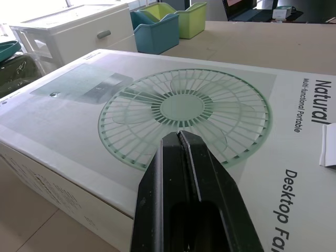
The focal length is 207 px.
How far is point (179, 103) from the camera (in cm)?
14.2
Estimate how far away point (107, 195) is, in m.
0.09
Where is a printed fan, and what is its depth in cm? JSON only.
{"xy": [210, 105], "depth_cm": 13.6}
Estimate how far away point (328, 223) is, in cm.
7.5
